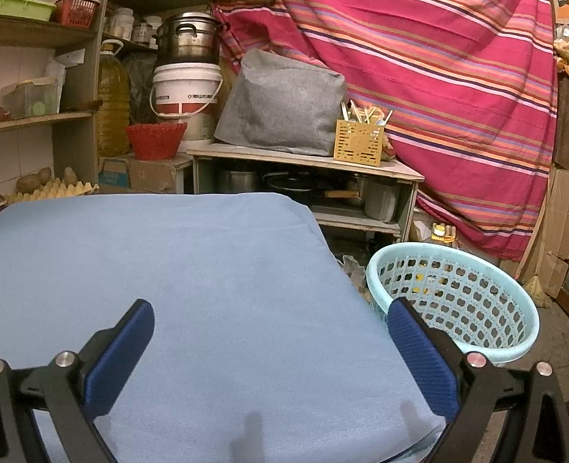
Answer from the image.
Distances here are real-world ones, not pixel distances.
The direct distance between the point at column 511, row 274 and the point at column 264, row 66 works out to 165 centimetres.
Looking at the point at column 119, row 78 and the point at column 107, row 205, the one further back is the point at column 119, row 78.
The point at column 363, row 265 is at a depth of 111 centimetres.
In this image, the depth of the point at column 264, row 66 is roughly 89 centimetres.
